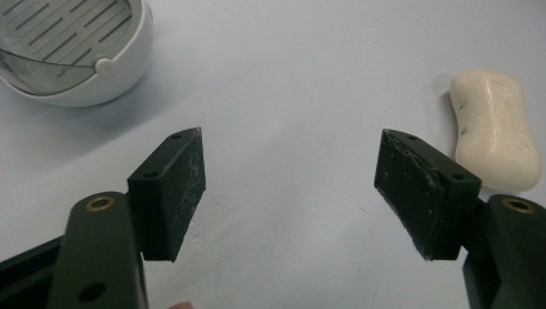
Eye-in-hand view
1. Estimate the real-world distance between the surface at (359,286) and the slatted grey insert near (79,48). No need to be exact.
~0.22 meters
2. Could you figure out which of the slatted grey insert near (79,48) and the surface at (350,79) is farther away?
the surface at (350,79)
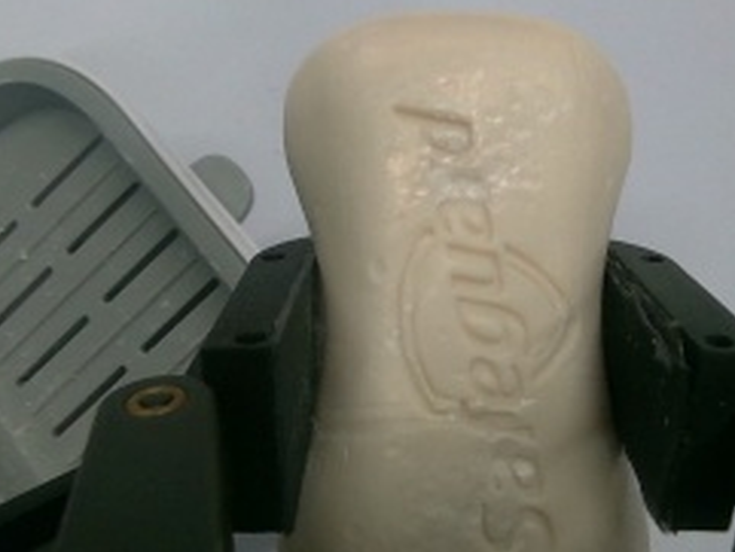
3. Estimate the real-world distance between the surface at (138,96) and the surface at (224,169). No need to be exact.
~0.08 meters
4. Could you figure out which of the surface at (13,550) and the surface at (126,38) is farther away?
the surface at (126,38)
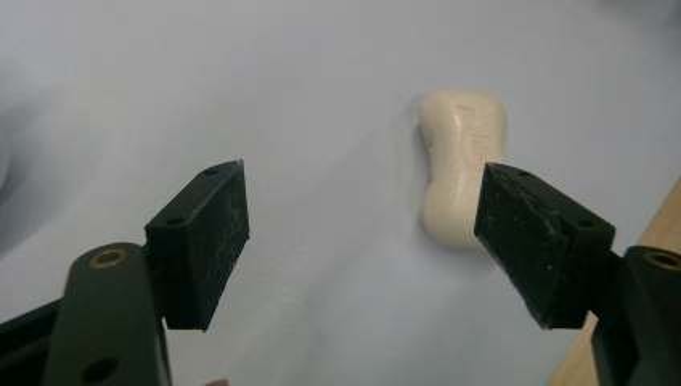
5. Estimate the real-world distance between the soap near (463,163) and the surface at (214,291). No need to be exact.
~0.14 meters
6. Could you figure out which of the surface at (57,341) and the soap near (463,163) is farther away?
the soap near (463,163)
